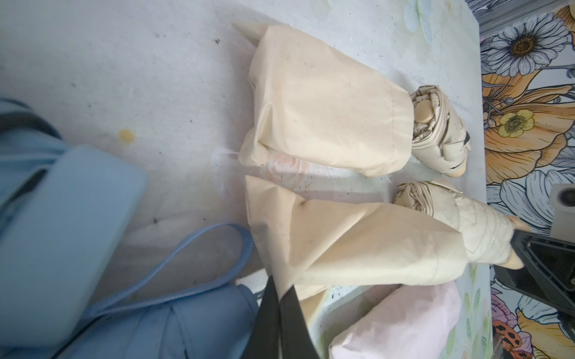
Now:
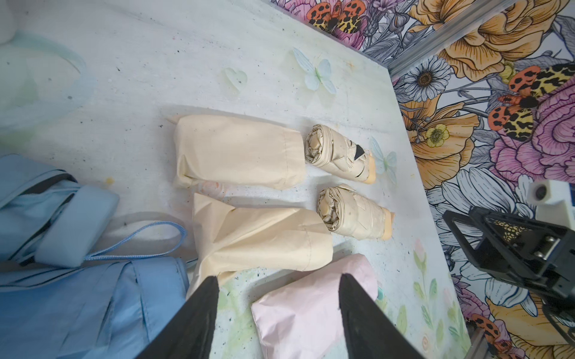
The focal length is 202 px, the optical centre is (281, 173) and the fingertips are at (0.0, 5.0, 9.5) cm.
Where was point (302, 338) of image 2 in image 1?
out of view
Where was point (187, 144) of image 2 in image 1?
[275, 84]
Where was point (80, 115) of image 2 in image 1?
out of view
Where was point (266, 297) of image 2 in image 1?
[350, 337]
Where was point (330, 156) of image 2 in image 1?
[441, 136]
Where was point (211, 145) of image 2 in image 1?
[305, 93]
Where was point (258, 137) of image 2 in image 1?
[362, 91]
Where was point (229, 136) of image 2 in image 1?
[328, 82]
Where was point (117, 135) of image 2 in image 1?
[140, 43]
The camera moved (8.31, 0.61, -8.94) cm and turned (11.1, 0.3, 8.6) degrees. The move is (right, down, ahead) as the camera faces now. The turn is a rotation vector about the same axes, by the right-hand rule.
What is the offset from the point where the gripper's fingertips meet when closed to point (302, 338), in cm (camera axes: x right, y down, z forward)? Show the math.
Match in image 1: out of view, so can't triangulate
Estimated depth ~ 20.3 cm
Right of the camera ~ 2.2 cm
Down from the camera ~ 15.6 cm
Offset = (right, down, depth) - fingertips = (2.2, 15.6, 20.3) - (0.0, 5.0, 9.5) = (2.2, 10.6, 10.8) cm
Between the fingers? no
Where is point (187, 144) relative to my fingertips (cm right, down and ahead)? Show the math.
Match in image 1: (275, 84)
Lens distortion: small
Without the rotation = (275, 84) rotated by (-11.1, -0.3, -8.6) degrees = (265, 129)
Shift in x = 265 - 187 = 78 px
Pixels from centre = 265 - 281 = -16 px
Depth = (focal length * move right - pixels from centre * move ahead) / shift = (202 * 8.31 - (-16) * (-8.94)) / 78 = (1678.62 - 143.04) / 78 = 1535.58 / 78 = 19.7 cm
Right of the camera ~ -9.2 cm
Down from the camera ~ -2.6 cm
Offset = (right, down, depth) - fingertips = (-9.2, -2.6, 19.7) - (0.0, 5.0, 9.5) = (-9.2, -7.6, 10.2) cm
Between the fingers? no
